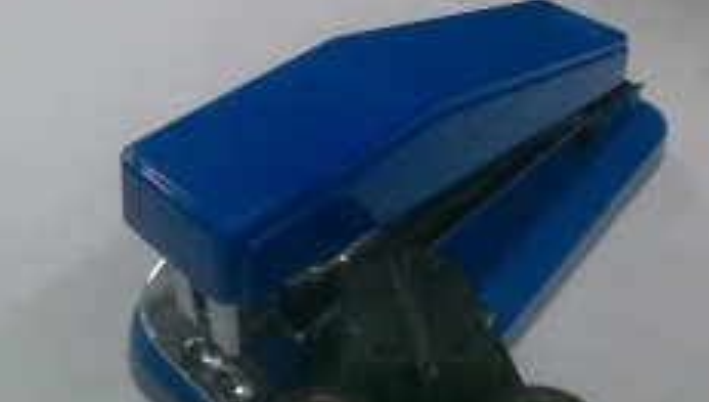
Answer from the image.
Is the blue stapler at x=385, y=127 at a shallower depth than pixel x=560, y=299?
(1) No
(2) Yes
2

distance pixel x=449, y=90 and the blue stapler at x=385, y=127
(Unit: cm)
1.2 cm

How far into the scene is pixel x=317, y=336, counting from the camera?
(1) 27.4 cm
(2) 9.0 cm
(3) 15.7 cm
2

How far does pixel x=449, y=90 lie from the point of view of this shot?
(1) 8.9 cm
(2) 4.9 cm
1

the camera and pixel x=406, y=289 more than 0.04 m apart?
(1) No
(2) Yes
2

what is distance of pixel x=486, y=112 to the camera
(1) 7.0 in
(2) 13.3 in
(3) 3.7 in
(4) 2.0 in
3

